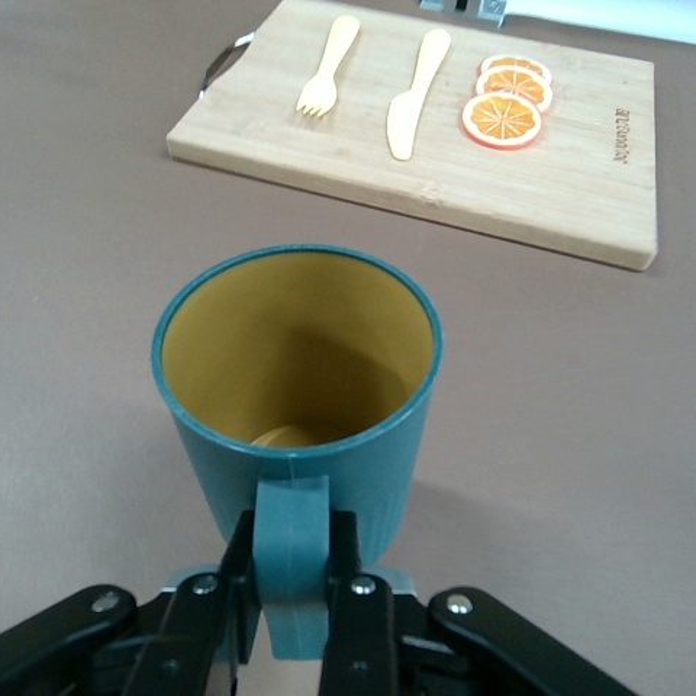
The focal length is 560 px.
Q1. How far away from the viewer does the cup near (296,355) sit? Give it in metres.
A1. 0.205 metres from the camera.

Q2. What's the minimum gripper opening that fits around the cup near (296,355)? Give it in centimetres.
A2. Around 7.0 centimetres across.

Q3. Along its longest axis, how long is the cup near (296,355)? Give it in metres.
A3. 0.108 metres.

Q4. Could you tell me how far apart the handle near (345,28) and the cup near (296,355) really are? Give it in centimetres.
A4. Around 38.1 centimetres.

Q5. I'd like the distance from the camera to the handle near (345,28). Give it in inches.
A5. Approximately 18.4 inches.

